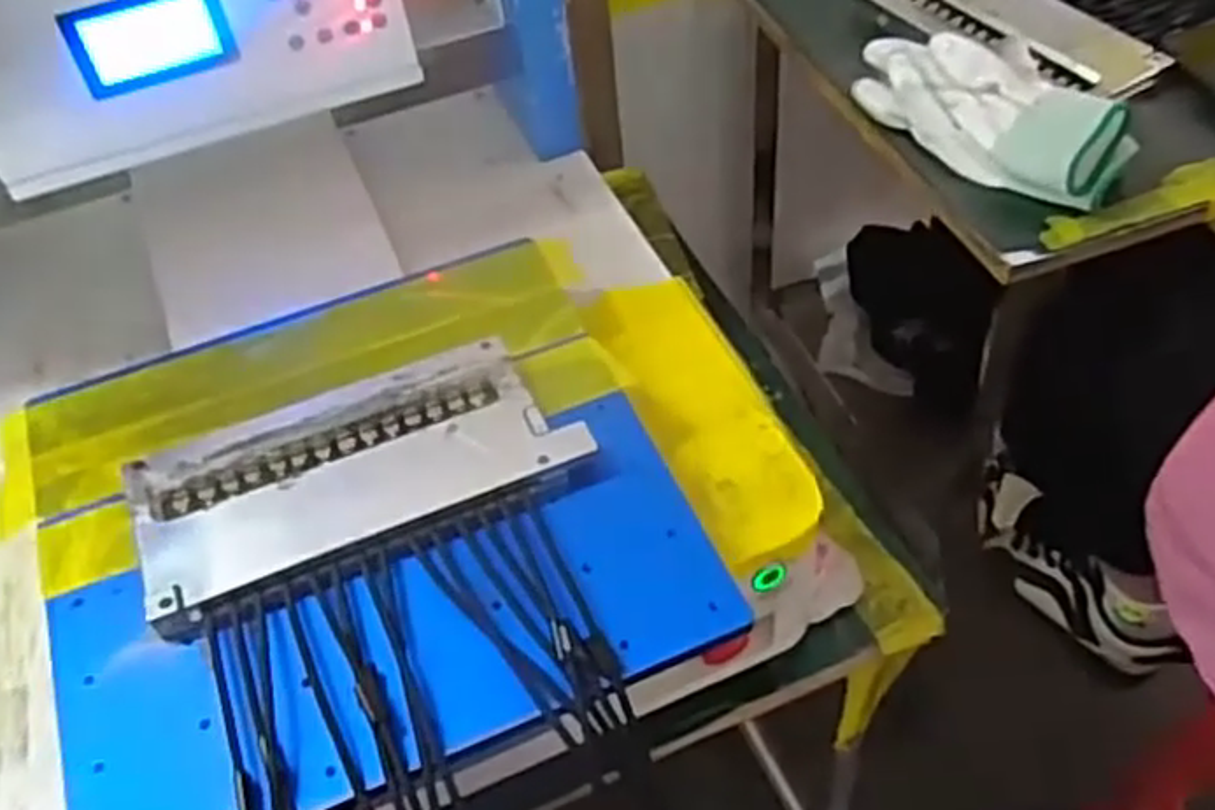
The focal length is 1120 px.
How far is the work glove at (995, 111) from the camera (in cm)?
68.2
